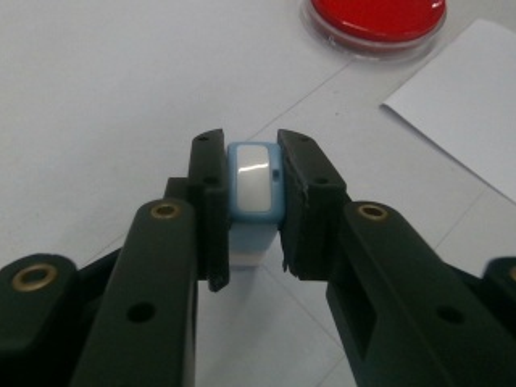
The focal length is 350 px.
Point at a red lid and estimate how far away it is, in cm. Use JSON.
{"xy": [378, 20], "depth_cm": 18.8}
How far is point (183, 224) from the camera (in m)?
0.075
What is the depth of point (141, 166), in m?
0.162
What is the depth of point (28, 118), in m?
0.173
